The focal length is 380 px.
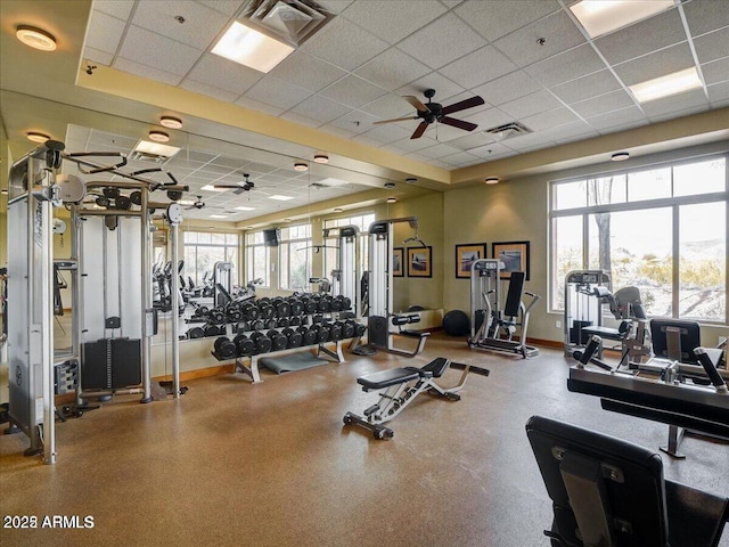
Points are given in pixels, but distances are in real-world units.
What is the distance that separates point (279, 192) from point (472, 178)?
3.63 metres

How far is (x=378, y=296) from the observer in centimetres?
610

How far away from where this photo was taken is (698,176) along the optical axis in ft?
17.1

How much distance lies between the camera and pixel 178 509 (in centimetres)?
214

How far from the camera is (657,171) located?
557 centimetres

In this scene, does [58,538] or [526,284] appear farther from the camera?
[526,284]

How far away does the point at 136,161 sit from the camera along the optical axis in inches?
230

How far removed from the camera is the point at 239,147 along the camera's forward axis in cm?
511

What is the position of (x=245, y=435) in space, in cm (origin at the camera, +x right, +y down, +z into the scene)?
(-96, 131, 308)

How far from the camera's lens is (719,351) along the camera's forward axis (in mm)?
3078

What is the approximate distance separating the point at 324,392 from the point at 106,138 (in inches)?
168

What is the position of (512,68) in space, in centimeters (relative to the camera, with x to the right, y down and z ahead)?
(143, -198, 369)

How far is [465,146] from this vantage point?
19.4 ft

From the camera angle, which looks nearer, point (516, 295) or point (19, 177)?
point (19, 177)

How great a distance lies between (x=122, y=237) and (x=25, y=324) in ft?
4.64

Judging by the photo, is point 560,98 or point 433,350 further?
point 433,350

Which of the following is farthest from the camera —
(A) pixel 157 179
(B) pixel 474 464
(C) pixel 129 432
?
(A) pixel 157 179

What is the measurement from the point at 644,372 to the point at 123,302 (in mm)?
4744

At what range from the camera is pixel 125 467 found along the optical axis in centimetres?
259

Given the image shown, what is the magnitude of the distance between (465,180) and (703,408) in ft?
20.2

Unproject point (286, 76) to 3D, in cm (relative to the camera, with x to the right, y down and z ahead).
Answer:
(-77, -195, 378)

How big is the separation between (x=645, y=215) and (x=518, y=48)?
12.5ft

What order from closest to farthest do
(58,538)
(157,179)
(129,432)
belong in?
(58,538) < (129,432) < (157,179)
